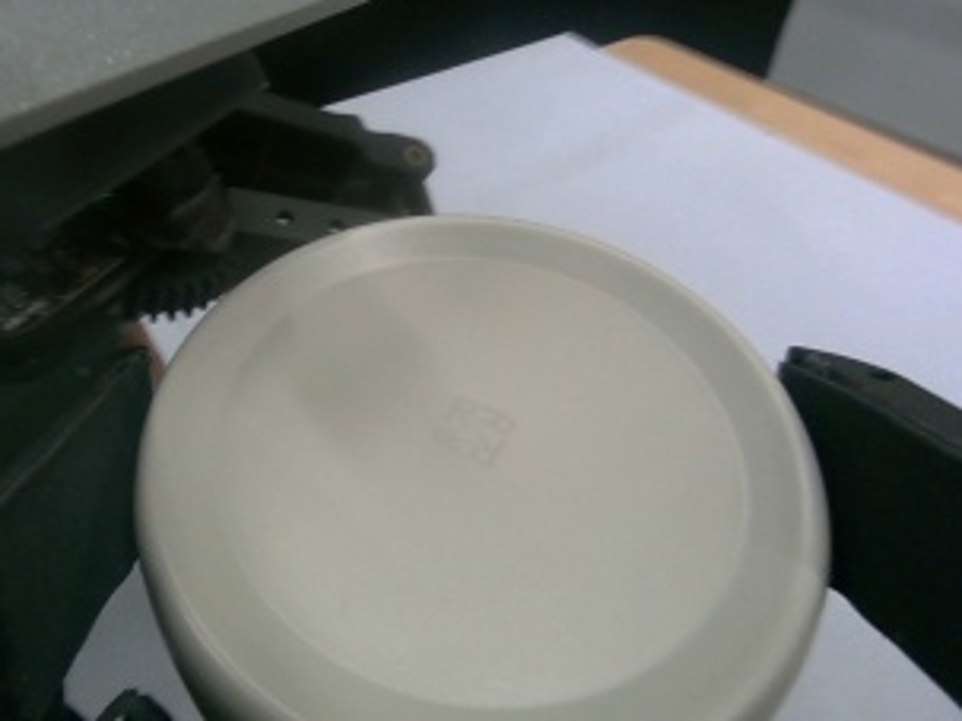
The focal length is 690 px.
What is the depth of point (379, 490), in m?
0.08
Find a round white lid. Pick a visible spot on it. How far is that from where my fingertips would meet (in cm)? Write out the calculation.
Where the fingertips would meet: pixel (453, 379), depth ≈ 11.2 cm
Round white lid: pixel (481, 509), depth ≈ 7.5 cm
Ahead = object depth - fingertip depth = 7.5 - 11.2 = -3.7 cm
Right of the fingertips ≈ 0.0 cm
Down from the fingertips ≈ 1.2 cm
Straight-line distance = √(ahead² + right² + down²) = √((-3.7)² + 0.0² + 1.2²) = 3.9 cm
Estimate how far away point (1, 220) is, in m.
0.08
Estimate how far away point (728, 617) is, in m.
0.07
